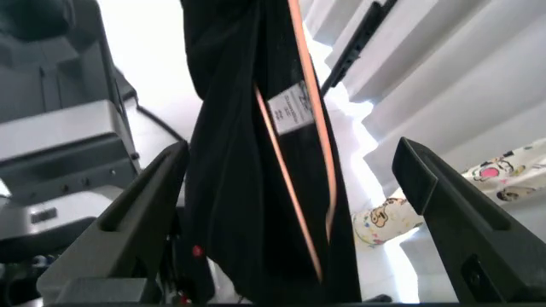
<question>What's the distance from my viewpoint to point (x=371, y=121) in inches? Use a full sentence.</question>
<answer>Seen from the camera, point (x=371, y=121) lies at a depth of 53.4 inches.</answer>
<question>I want to know how far point (x=439, y=110) is from the camera. In inches, please. Use a full sentence.</question>
<answer>Seen from the camera, point (x=439, y=110) lies at a depth of 39.8 inches.</answer>
<question>Is point (x=141, y=132) nearer to the camera than point (x=113, y=130), or the other way round? Use a full sentence.</question>
<answer>Weighing point (x=113, y=130) against point (x=141, y=132) for camera distance, the nearer is point (x=113, y=130).</answer>
<question>I want to know how far point (x=40, y=72) is from the camera. In inches, please. Use a full sentence.</question>
<answer>Looking through the camera, point (x=40, y=72) is about 15.2 inches away.</answer>
